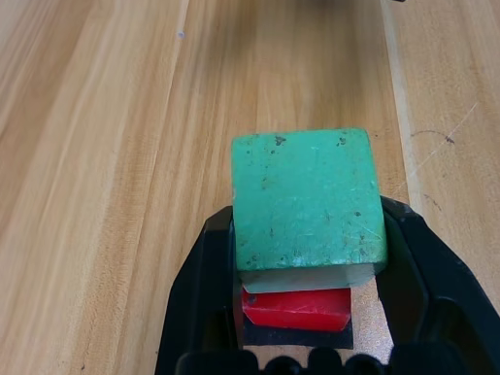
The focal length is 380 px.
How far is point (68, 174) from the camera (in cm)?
22.5
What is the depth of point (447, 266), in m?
0.085
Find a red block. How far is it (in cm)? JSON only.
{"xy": [322, 309], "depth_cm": 13.6}
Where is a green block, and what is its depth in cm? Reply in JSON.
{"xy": [309, 219], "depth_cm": 10.0}
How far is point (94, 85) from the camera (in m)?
0.257
